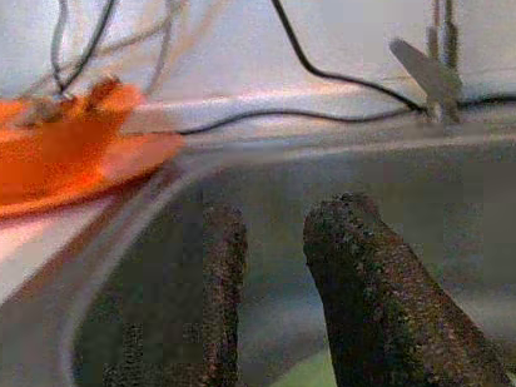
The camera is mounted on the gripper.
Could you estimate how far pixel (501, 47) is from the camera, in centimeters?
51.1 cm.
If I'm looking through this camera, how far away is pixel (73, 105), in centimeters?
Around 33.7 cm.
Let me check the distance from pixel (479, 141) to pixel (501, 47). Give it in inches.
Approximately 5.2 in.
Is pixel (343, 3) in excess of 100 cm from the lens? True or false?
False.
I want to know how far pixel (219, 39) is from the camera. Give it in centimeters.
I'd estimate 51.9 cm.
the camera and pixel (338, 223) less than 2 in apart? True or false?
False.
